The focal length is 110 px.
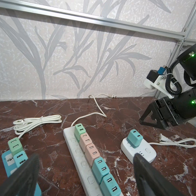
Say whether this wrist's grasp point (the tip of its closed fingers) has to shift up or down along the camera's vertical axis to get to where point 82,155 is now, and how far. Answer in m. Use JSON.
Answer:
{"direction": "down", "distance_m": 0.116}

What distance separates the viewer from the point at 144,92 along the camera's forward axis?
87.3 cm

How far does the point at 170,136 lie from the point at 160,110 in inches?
13.25

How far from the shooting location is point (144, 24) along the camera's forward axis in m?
0.624

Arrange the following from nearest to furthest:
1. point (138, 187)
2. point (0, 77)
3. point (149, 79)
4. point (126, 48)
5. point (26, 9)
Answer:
point (138, 187) < point (149, 79) < point (26, 9) < point (0, 77) < point (126, 48)

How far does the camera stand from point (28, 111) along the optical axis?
484mm

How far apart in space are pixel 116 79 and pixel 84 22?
0.360 metres

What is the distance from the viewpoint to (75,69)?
608 millimetres

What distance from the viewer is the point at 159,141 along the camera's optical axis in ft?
1.651

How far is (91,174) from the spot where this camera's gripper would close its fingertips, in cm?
25.2

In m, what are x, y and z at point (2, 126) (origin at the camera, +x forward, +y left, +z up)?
(0.391, 0.374, -0.105)

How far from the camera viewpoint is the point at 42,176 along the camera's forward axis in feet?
0.964

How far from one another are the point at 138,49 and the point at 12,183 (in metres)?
0.761

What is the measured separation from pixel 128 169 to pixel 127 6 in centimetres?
66.1

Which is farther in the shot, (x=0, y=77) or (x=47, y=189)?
(x=0, y=77)

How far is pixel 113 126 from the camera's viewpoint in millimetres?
521

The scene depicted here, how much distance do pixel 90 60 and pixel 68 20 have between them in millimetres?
204

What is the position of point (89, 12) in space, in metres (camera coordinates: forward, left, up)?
(0.504, 0.043, 0.368)

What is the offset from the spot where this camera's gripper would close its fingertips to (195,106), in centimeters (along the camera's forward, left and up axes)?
(16.1, -21.4, 3.4)

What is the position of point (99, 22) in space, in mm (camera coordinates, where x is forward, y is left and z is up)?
(506, -4, 327)

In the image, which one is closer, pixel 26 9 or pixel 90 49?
pixel 26 9

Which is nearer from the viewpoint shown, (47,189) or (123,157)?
(47,189)

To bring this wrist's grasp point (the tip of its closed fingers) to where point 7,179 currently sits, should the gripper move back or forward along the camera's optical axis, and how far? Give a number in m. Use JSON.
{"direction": "back", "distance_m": 0.032}

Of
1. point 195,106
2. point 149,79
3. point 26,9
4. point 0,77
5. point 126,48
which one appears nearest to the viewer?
point 195,106

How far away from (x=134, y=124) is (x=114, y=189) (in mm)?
355

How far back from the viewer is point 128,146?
0.404m

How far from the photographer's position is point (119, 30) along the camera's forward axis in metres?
0.594
